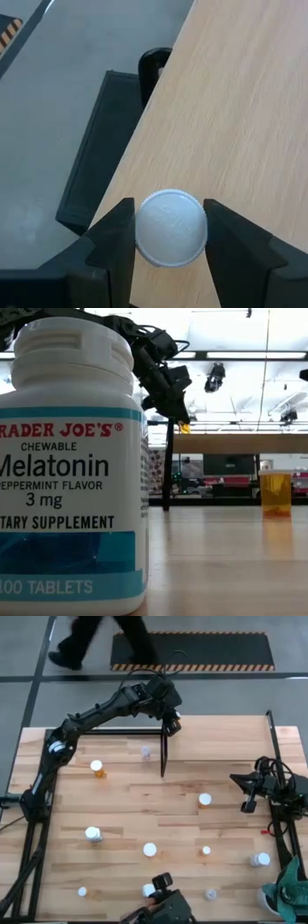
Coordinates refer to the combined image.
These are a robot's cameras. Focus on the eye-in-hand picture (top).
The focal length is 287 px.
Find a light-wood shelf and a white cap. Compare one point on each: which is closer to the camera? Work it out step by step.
Light-wood shelf: at (282, 106), depth ~ 18.4 cm
White cap: at (169, 228), depth ~ 9.8 cm
Depths: 9.8 < 18.4
Closer: white cap
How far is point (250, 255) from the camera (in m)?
0.07
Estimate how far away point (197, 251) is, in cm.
9.8
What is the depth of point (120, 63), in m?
1.48
